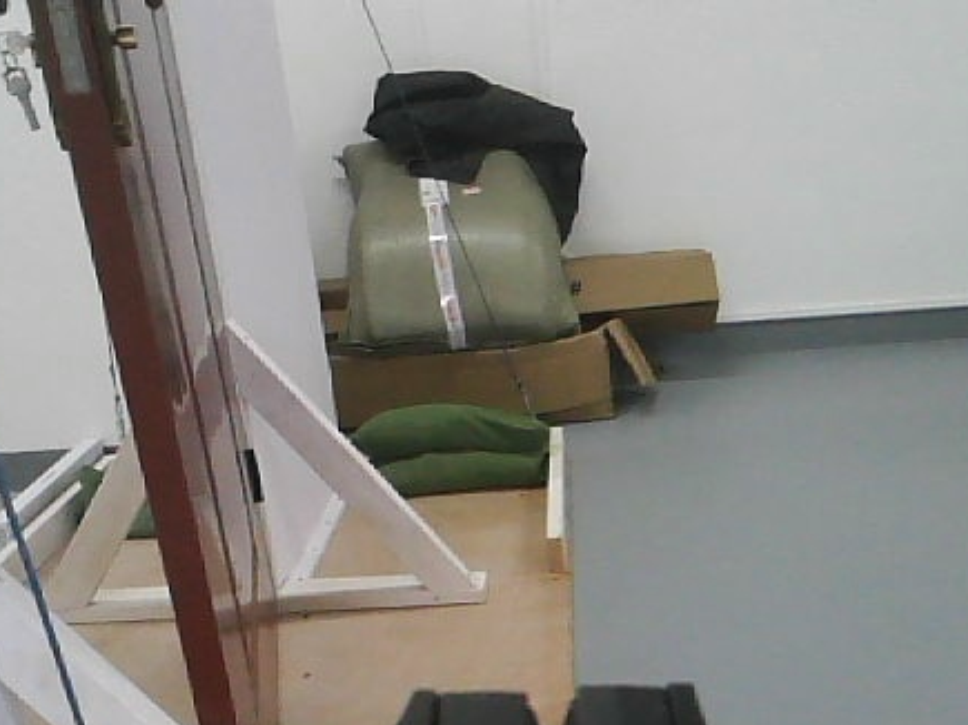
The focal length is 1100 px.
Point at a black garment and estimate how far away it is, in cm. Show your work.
Pixel: (437, 116)
Endpoints: (376, 92), (580, 181)
Apparent span = sqrt((580 - 376)^2 + (181 - 92)^2) = 223 px
True span ≈ 60.4 cm
Depth = focal length * true span / apparent span = 1100 * 60.4 / 223 = 297.9 cm
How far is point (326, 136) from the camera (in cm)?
326.2
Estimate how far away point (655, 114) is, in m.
3.228
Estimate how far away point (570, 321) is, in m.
2.896
